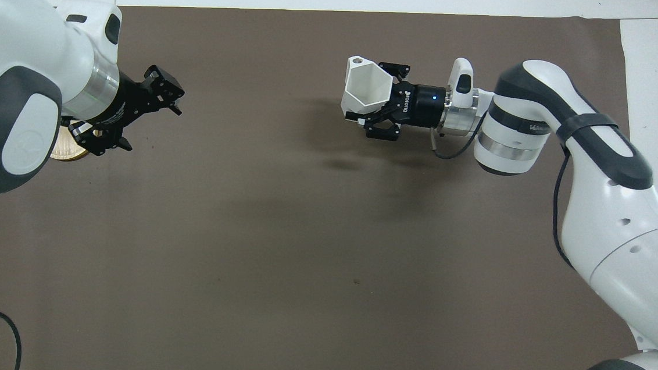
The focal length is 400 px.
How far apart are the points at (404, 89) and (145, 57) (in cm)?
56.4
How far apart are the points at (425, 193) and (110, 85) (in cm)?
66.2
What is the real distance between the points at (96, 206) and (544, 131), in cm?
83.6
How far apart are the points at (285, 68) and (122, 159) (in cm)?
40.7
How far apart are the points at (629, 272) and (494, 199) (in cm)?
45.1
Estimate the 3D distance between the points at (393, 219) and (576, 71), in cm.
52.8
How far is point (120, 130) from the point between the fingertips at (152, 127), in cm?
8.1
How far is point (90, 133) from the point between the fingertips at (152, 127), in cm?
10.5
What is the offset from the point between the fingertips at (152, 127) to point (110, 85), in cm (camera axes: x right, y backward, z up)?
2.1, 19.1, 1.1
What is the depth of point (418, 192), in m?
0.850
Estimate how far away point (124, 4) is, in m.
0.885
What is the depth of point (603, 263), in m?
0.434
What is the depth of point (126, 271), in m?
0.833
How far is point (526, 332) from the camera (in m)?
0.831
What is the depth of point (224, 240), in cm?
84.4
